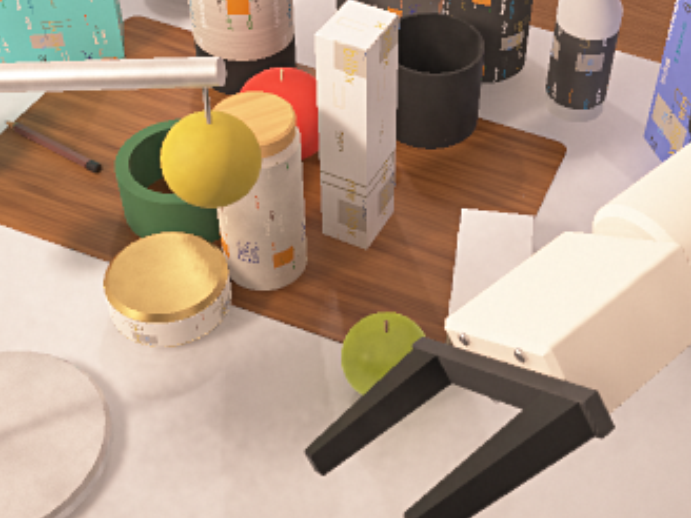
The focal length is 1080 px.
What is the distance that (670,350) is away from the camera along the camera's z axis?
1.067 feet

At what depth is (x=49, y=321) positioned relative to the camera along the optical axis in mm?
810

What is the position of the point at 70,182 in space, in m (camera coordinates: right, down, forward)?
(-0.215, -0.063, 0.903)

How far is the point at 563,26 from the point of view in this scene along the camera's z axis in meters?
0.89

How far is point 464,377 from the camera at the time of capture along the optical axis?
0.35 m

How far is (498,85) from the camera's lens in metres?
0.99

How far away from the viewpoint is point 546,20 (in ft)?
8.65

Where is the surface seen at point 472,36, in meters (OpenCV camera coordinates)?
(0.111, -0.192, 0.913)

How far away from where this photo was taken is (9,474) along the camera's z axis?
71.1 centimetres

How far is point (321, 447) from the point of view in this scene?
1.154ft
